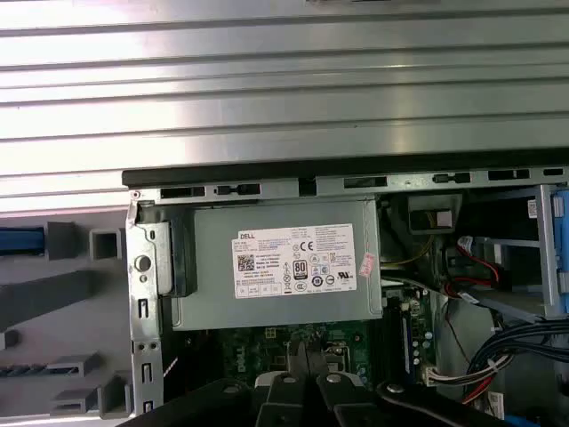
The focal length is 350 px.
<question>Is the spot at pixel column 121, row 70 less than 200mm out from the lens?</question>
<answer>no</answer>
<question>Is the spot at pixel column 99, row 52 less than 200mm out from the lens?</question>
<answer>no</answer>
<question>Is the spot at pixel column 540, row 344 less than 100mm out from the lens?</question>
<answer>no</answer>
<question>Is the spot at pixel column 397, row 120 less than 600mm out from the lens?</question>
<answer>yes</answer>
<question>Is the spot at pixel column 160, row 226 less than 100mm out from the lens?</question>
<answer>no</answer>
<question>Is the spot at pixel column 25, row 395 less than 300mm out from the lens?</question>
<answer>no</answer>
